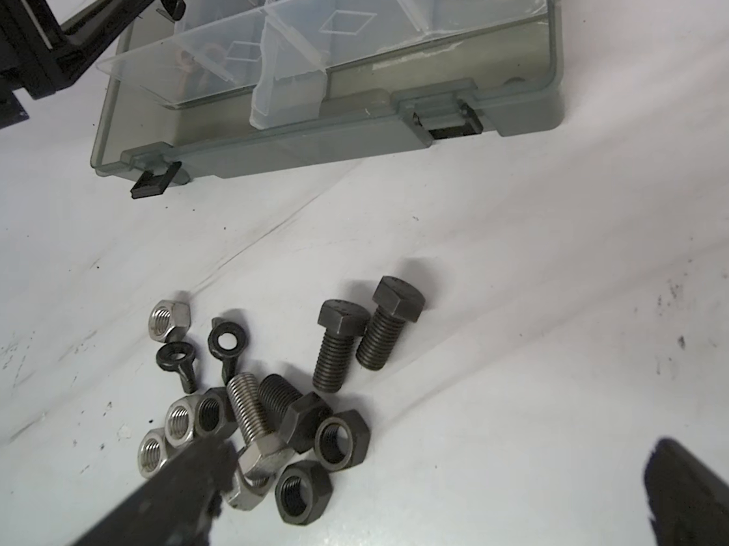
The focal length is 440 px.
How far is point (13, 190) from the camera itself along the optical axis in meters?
0.47

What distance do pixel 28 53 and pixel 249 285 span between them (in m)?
0.15

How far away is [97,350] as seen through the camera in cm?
35.6

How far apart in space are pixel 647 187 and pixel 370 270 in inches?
5.54

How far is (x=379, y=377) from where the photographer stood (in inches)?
9.03

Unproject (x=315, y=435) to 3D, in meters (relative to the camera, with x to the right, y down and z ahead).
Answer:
(-0.021, 0.071, 0.229)

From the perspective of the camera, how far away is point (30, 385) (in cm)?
39.3

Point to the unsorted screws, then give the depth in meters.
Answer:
[338, 344], 0.226 meters

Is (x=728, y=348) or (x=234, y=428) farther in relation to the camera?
(x=234, y=428)

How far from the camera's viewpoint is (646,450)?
16.3 centimetres

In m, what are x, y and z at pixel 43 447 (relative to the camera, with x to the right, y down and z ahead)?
(-0.224, 0.113, 0.369)

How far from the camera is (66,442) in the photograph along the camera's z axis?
1.168 ft

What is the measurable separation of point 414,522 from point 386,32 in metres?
0.23

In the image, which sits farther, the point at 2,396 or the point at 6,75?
the point at 2,396

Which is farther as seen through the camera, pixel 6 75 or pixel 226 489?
pixel 226 489

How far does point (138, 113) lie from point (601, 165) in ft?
1.01

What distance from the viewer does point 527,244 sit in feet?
0.64

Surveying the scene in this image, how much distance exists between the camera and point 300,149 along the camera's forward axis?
238 millimetres
